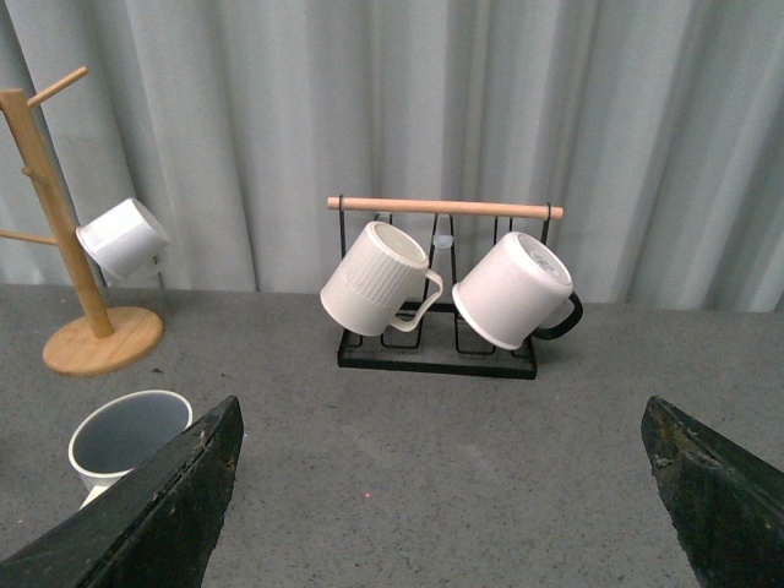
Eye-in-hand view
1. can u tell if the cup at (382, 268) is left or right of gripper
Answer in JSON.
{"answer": "left"}
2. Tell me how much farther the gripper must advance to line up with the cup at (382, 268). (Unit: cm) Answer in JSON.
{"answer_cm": 35.1}
